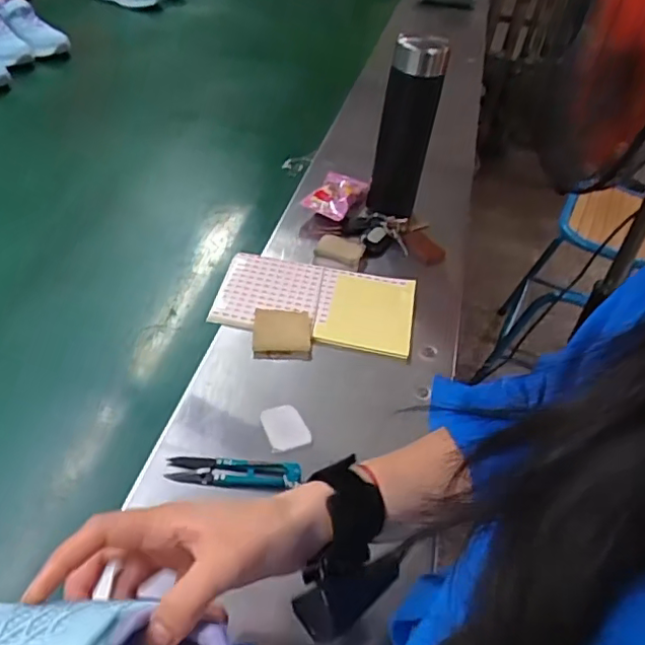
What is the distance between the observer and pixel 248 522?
332 mm

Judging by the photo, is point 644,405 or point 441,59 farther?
point 441,59

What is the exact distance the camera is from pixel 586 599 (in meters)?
0.197

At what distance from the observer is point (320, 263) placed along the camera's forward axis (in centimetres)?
71.2

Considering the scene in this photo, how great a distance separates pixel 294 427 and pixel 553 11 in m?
2.020

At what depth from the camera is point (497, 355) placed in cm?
136.4

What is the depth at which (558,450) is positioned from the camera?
22.0 cm

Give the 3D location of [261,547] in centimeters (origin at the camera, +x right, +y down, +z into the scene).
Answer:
(-3.2, 11.8, 32.2)

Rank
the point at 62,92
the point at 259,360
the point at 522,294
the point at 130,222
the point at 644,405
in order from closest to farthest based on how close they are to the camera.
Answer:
the point at 644,405, the point at 259,360, the point at 130,222, the point at 62,92, the point at 522,294

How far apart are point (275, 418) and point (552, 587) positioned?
0.361 m

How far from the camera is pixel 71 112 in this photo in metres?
1.054

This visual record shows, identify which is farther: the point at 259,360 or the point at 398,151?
the point at 398,151

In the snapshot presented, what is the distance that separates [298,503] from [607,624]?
187mm

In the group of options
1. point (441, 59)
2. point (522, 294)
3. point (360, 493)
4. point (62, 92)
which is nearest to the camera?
point (360, 493)

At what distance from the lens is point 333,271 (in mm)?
703

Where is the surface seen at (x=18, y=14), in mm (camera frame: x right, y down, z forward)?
(-574, -582, 1154)

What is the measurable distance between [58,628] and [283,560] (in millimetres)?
114

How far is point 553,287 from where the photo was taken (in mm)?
1625

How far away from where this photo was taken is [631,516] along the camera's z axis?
7.71 inches

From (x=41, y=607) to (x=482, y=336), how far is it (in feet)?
4.865

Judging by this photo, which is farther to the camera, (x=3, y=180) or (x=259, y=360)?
(x=3, y=180)

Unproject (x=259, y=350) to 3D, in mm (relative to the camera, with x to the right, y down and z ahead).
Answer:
(-63, 28, 603)

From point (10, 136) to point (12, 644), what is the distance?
2.908ft
